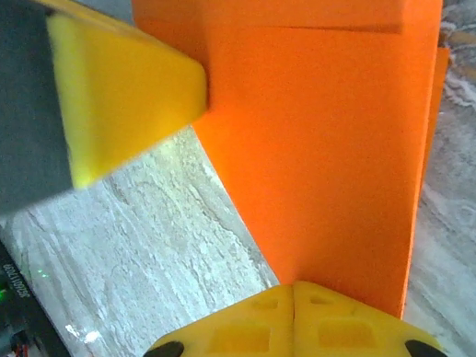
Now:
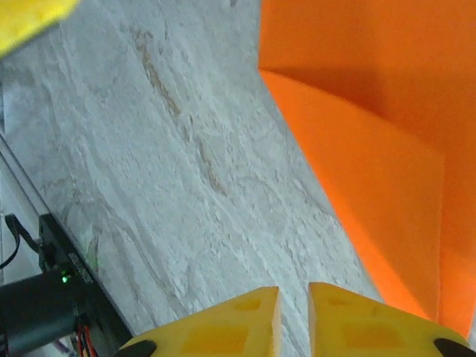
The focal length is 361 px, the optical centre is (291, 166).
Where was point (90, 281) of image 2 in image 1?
[27, 294]
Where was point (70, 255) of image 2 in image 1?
[5, 267]
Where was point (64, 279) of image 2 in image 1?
out of view
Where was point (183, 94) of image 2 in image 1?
hidden
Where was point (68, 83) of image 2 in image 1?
out of view
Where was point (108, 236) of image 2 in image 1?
[35, 248]
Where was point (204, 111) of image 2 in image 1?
hidden
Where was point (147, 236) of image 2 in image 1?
[67, 248]
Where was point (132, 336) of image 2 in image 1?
[69, 356]
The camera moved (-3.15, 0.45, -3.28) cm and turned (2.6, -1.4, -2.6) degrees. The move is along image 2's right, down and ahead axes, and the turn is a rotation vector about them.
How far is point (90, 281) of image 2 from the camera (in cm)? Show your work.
Match in image 1: (27, 294)
Lens distortion: small
Without the rotation = (27, 294) rotated by (-2.6, 1.4, 2.6) degrees = (30, 298)
Parallax in x = 30 - 90 = -60 px
Pixels from centre = 30 - 291 = -261 px
Depth = (focal length × move right - pixels from centre × move ahead) / parallax = (361 × (-3.15) - (-261) × (-3.28)) / (-60) = (-1137.15 - 856.08) / (-60) = -1993.23 / (-60) = 33.2 cm
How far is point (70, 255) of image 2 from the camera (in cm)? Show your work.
Match in image 1: (5, 267)
Lens distortion: small
Without the rotation = (5, 267) rotated by (-2.6, 1.4, 2.6) degrees = (11, 270)
Parallax in x = 11 - 70 = -59 px
Pixels from centre = 11 - 291 = -280 px
Depth = (focal length × move right - pixels from centre × move ahead) / parallax = (361 × (-3.15) - (-280) × (-3.28)) / (-59) = (-1137.15 - 918.4) / (-59) = -2055.55 / (-59) = 34.8 cm
